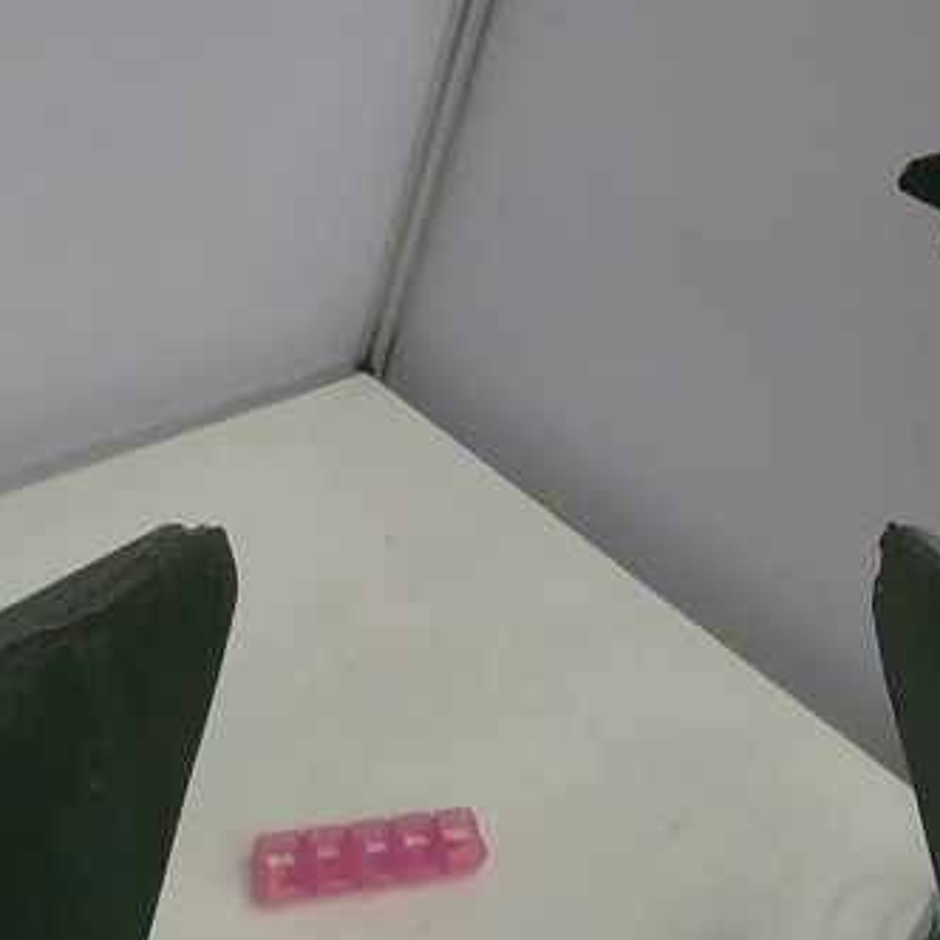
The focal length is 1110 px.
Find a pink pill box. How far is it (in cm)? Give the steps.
Pixel: (332, 859)
Edge pixels: (249, 872), (479, 838)
Span in pixels = √((479 - 249)² + (872 - 838)²) = 232 px
Real span ≈ 14.3 cm
Depth = focal length × real span / span in pixels = 1110 × 14.3 / 232 = 68.4 cm
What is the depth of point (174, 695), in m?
0.129
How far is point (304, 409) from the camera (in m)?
1.063
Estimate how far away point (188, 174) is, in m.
0.861
